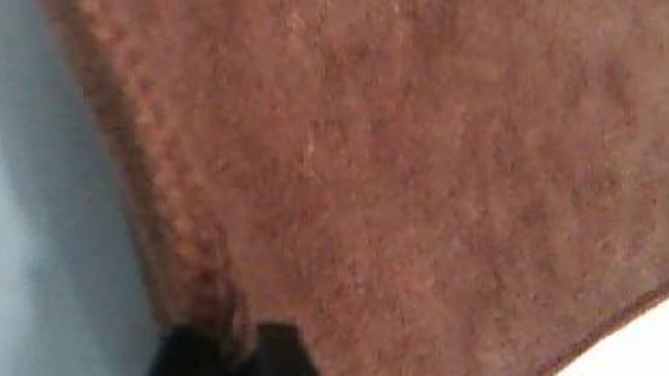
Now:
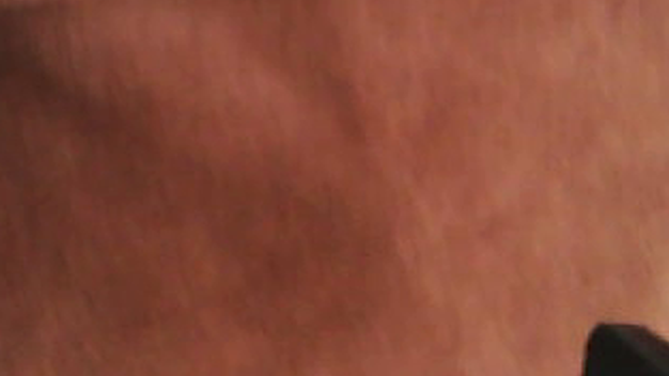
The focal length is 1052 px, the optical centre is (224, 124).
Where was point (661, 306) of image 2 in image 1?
out of view
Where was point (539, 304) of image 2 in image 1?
out of view
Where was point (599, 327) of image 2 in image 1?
on the gripper
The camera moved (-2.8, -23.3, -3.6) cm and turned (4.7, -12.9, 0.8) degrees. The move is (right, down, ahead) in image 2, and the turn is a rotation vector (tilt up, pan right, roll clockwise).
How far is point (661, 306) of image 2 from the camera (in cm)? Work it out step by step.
Same point in image 1: out of view, so can't triangulate
Depth ≈ 22.1 cm
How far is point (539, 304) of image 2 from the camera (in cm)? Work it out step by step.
Same point in image 1: out of view, so can't triangulate
Depth ≈ 20.8 cm
